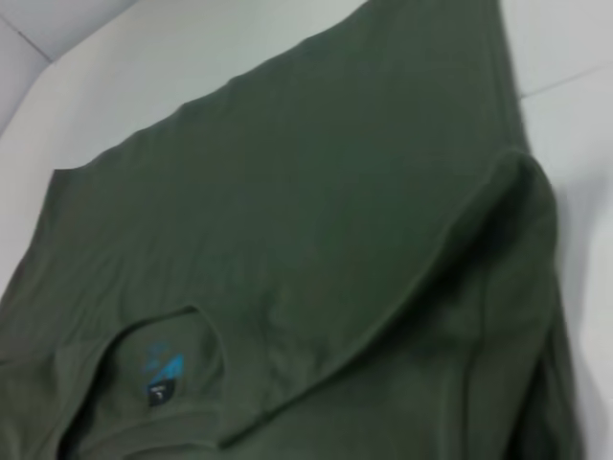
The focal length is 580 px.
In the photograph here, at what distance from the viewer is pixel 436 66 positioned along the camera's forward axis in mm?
387

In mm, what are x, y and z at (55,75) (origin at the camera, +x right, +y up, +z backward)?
(-445, 272, -1015)

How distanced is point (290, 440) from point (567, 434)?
0.414 feet

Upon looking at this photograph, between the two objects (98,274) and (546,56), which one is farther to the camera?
(98,274)

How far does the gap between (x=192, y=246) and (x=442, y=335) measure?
23.0cm

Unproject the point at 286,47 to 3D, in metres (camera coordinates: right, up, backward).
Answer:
(-0.023, 0.172, -0.541)

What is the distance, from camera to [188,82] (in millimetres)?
635

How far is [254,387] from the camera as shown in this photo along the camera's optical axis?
1.028 feet

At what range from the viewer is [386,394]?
0.261 meters

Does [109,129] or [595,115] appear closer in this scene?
[595,115]

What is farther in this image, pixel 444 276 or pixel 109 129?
pixel 109 129

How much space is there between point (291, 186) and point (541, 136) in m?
0.169

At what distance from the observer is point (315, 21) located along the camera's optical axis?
1.755 feet

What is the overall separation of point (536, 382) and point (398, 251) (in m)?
0.102

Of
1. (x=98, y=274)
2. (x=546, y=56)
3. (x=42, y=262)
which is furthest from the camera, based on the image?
(x=42, y=262)

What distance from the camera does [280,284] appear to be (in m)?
0.350

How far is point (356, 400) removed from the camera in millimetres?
269

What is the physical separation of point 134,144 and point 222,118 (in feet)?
0.448

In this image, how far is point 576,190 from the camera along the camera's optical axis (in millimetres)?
270

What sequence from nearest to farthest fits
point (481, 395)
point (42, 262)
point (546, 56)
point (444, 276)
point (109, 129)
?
1. point (481, 395)
2. point (444, 276)
3. point (546, 56)
4. point (42, 262)
5. point (109, 129)

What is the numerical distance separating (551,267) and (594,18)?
16.4 cm

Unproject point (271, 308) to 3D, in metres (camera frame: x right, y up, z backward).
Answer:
(-0.024, -0.045, -0.342)

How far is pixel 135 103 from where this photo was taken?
2.289ft
